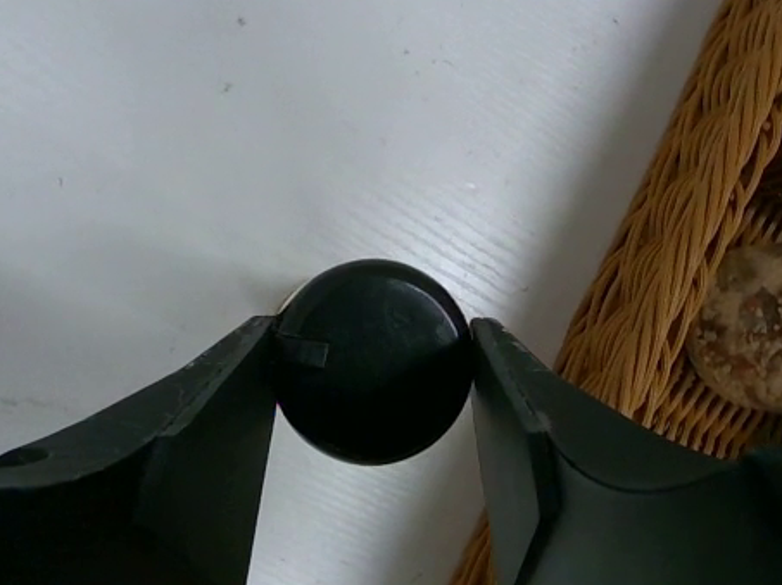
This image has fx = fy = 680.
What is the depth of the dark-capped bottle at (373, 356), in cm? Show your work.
True span ~ 4.1 cm
Edge pixels: (373, 261), (373, 465)
Apparent span = 465 - 261 = 204 px
Depth = focal length * true span / apparent span = 680 * 4.1 / 204 = 13.7 cm
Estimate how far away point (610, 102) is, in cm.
26.6
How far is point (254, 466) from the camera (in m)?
0.121
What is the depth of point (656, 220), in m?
0.240
